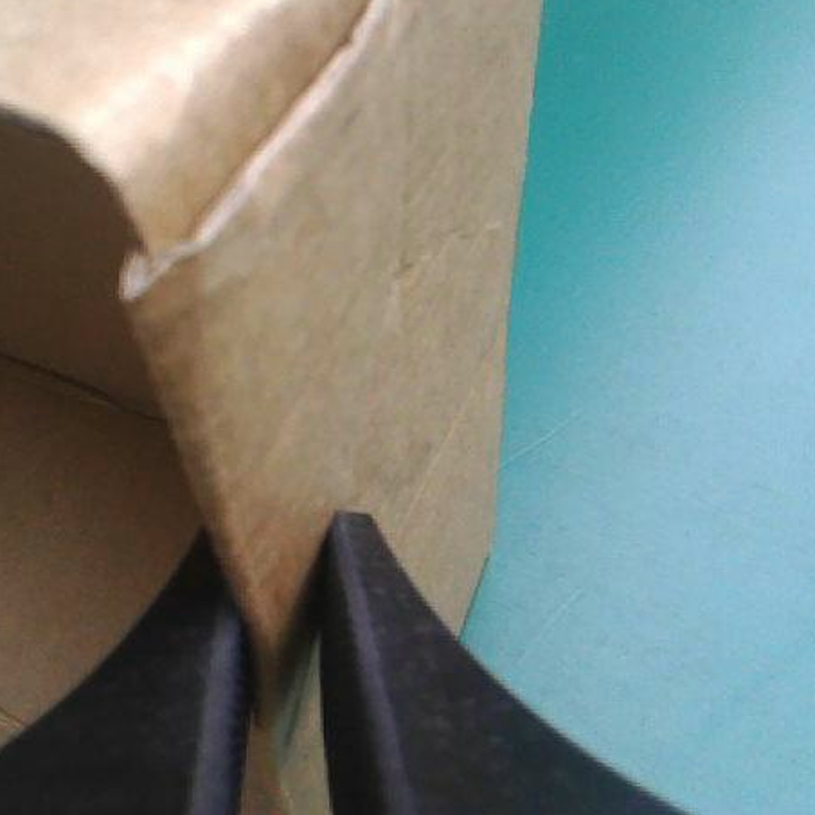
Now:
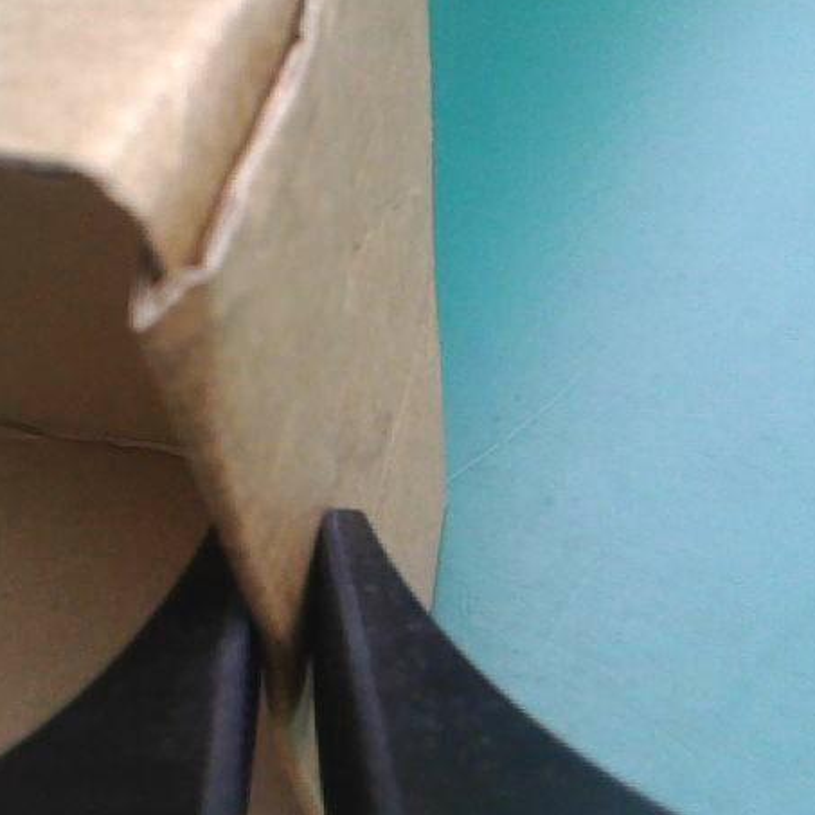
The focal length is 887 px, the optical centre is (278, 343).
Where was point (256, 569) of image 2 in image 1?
moved
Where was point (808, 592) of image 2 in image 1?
[772, 644]
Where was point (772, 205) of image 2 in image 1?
[764, 278]
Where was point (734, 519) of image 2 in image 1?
[704, 567]
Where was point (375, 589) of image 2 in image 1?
on the gripper
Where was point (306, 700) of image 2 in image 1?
moved
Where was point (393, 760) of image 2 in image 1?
on the gripper
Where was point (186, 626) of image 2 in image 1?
on the gripper
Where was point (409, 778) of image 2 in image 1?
on the gripper
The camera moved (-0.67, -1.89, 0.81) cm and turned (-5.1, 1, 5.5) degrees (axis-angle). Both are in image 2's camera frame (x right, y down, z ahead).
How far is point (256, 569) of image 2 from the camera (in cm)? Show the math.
Same point in image 1: it moved, so can't triangulate
Depth ≈ 8.9 cm
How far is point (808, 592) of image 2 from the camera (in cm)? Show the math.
Same point in image 1: (772, 644)
Lens distortion: small
Corrected for the turn = (772, 644) rotated by (5.1, -1, -5.5) degrees = (763, 510)
Disparity in y = 510 - 592 = -82 px
Pixels from centre = 510 - 343 = 167 px
Depth = (focal length × move down - pixels from centre × move ahead) / disparity = (887 × (-1.89) - 167 × 0.81) / (-82) = (-1676.43 - 135.27) / (-82) = -1811.7 / (-82) = 22.1 cm
